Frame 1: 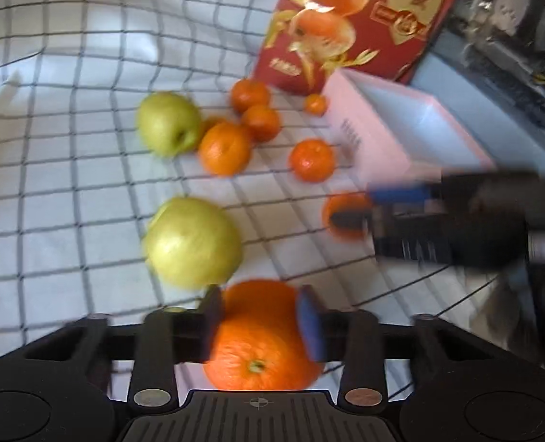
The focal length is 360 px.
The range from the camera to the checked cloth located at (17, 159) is 26 cm.
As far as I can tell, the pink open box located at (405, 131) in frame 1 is 53 cm from the camera.
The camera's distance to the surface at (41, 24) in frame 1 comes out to 29 cm.
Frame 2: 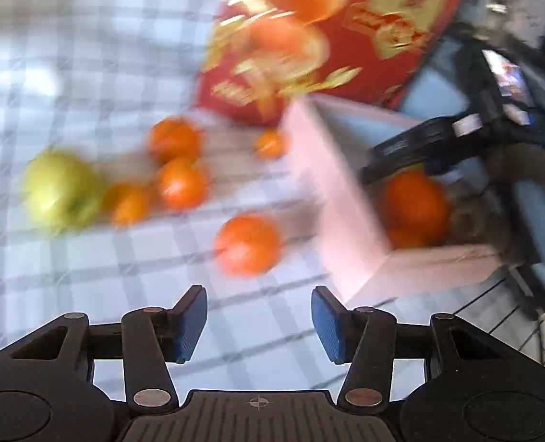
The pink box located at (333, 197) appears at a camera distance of 28 cm.
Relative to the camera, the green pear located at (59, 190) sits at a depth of 19 cm.
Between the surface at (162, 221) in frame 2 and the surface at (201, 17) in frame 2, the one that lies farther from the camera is the surface at (201, 17) in frame 2.
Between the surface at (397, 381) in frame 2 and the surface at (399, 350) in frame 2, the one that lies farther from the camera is the surface at (397, 381) in frame 2.
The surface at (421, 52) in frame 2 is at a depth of 36 cm.
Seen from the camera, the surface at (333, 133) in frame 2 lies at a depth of 38 cm.
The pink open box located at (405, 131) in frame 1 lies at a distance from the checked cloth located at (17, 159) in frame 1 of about 53 cm.
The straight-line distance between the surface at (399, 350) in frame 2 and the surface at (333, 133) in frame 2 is 32 cm.
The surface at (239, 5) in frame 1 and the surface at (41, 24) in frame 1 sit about 27 cm from each other.
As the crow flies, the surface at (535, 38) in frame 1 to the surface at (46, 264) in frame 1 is 64 cm.
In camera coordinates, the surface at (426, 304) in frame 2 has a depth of 30 cm.
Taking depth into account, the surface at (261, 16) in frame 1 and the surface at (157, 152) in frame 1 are 30 cm apart.
